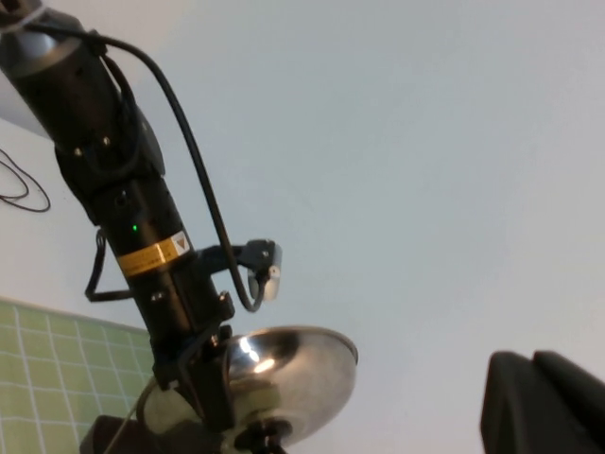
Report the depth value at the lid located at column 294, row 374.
0.437 meters
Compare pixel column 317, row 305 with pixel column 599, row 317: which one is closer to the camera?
Pixel column 599, row 317
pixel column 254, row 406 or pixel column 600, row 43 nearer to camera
Pixel column 254, row 406
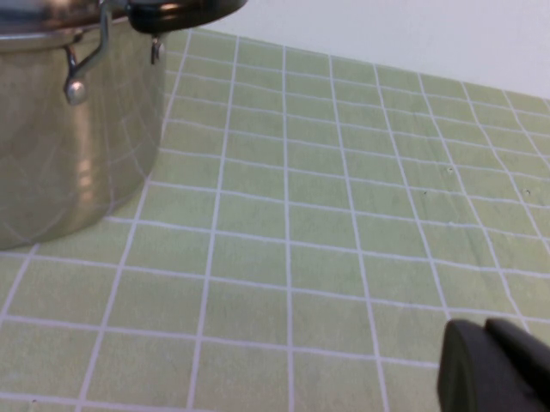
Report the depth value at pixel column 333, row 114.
0.487 meters
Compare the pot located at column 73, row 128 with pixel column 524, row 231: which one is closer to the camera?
The pot located at column 73, row 128
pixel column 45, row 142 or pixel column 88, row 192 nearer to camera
Pixel column 45, row 142
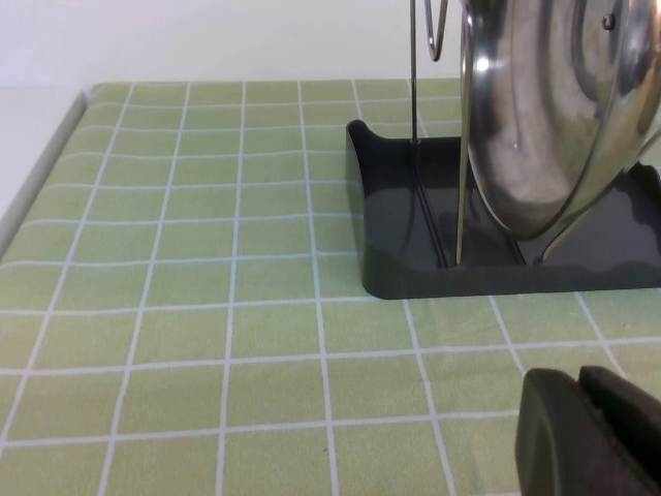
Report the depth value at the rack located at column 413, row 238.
0.435 meters
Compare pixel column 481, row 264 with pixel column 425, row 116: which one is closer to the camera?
Pixel column 481, row 264
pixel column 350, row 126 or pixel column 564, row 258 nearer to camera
Pixel column 564, row 258
